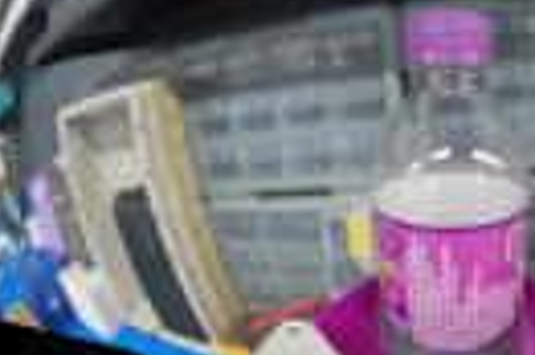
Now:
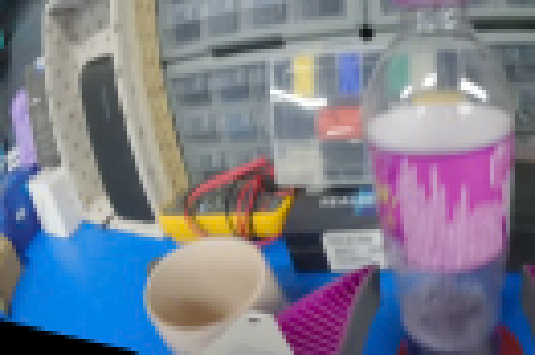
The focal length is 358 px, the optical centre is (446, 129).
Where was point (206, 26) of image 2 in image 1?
[245, 166]
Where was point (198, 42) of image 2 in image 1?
[238, 181]
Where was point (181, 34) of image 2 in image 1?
[219, 171]
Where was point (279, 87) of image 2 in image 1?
[335, 245]
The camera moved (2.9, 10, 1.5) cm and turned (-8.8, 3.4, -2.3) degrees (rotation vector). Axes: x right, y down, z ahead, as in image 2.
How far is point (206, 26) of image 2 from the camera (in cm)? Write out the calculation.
In image 1: (245, 166)
Lens distortion: too large to triangulate
Depth: about 33.3 cm
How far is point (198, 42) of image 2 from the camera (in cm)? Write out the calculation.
In image 1: (238, 181)
Lens distortion: too large to triangulate
Depth: about 33.8 cm
